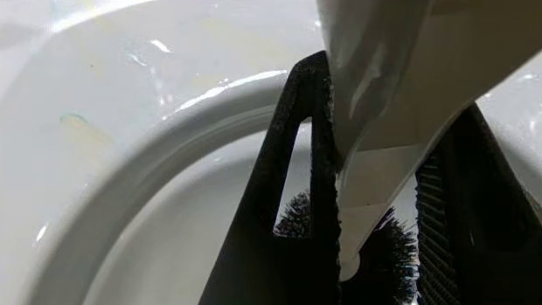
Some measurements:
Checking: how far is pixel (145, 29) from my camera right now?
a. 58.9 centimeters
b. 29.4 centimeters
b. 29.4 centimeters
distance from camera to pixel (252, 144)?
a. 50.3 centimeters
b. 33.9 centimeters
b. 33.9 centimeters
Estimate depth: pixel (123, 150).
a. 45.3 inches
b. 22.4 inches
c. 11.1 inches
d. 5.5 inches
c. 11.1 inches
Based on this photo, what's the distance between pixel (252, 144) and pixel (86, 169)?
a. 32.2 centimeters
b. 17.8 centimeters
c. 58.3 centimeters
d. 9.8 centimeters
d. 9.8 centimeters
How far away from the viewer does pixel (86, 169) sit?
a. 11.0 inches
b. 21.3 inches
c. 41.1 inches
a. 11.0 inches
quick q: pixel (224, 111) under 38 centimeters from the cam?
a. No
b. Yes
b. Yes
